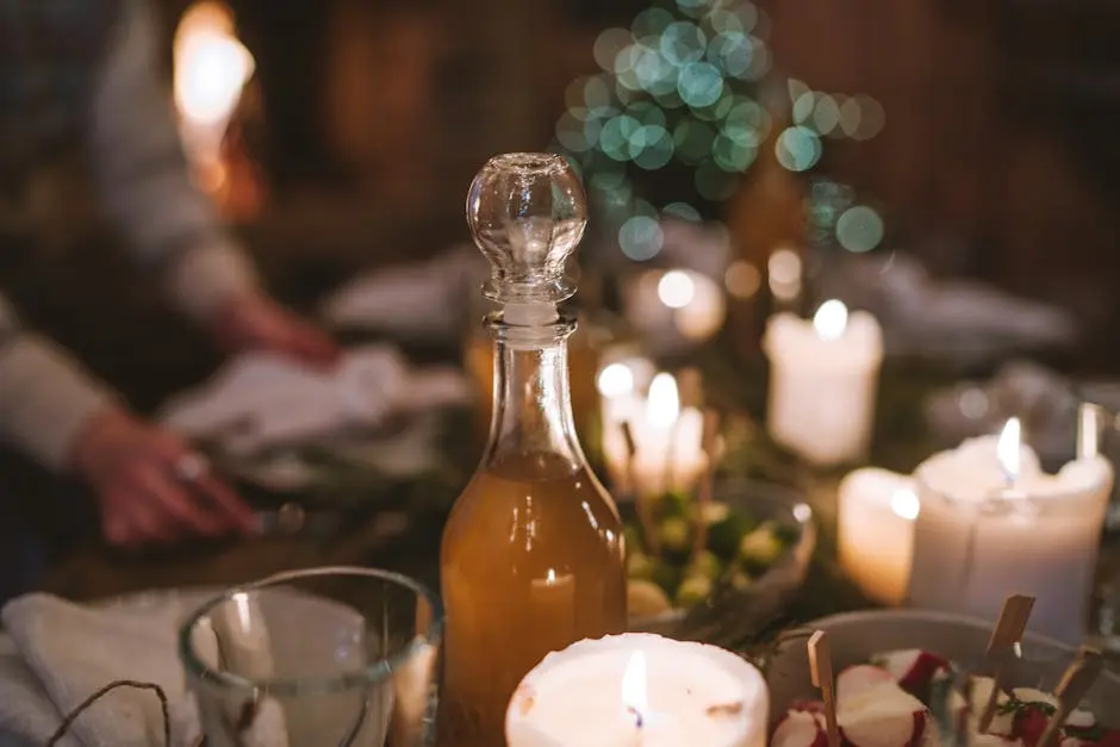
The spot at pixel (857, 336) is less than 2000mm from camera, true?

yes

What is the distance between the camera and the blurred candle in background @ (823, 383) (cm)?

around 107.6cm

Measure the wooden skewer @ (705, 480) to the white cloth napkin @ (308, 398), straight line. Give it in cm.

around 39.4cm

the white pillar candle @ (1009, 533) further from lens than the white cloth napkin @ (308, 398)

no

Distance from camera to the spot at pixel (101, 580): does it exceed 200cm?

no

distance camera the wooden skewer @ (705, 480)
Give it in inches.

around 34.3in

